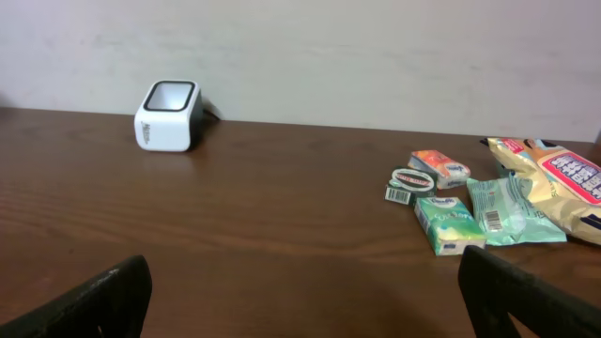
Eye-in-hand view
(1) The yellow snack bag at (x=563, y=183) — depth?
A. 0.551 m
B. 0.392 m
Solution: B
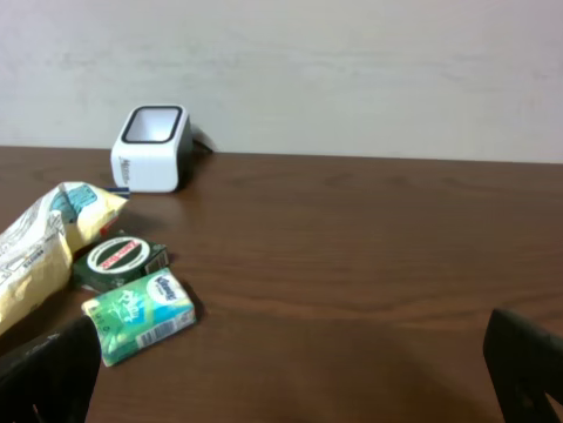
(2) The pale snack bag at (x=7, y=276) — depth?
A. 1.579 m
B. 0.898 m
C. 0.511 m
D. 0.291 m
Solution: D
